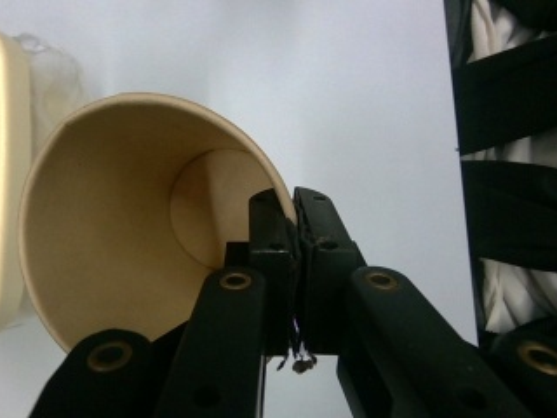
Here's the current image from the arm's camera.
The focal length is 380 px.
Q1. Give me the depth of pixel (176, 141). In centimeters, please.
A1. approximately 13.4 centimeters

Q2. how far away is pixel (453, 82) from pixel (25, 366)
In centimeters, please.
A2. approximately 42.9 centimeters

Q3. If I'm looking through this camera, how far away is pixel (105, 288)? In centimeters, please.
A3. approximately 11.6 centimeters

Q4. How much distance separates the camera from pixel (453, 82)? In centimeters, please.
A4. approximately 32.8 centimeters

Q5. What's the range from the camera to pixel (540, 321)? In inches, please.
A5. approximately 11.9 inches

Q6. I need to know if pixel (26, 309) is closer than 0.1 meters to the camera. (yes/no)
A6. no

